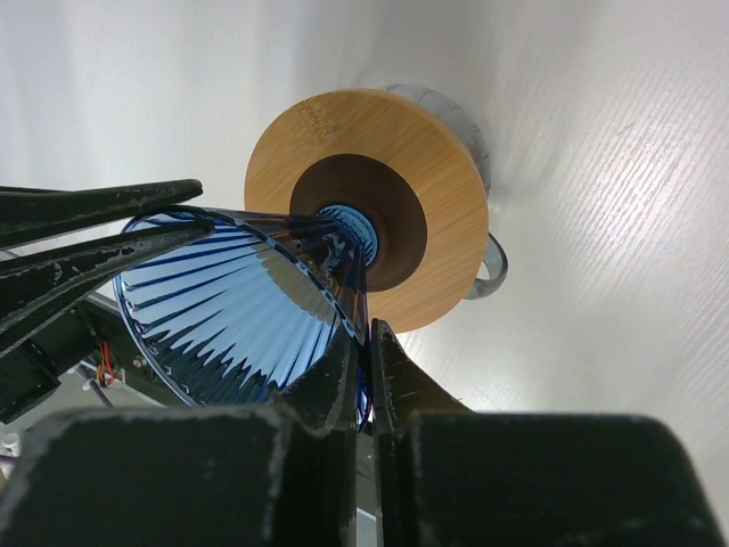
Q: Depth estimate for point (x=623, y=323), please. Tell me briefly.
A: The camera is separated from point (x=623, y=323) by 29.0 cm.
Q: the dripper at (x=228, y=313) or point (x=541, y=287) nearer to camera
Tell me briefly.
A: Of the dripper at (x=228, y=313) and point (x=541, y=287), the camera is closer to the dripper at (x=228, y=313).
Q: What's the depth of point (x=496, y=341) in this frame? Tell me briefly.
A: Point (x=496, y=341) is at a depth of 33.2 cm.
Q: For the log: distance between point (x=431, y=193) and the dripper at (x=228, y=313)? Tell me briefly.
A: The segment joining point (x=431, y=193) and the dripper at (x=228, y=313) has a length of 9.7 cm.
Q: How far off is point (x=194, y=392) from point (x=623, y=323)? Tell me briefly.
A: Measured point to point, point (x=623, y=323) and point (x=194, y=392) are 26.4 cm apart.
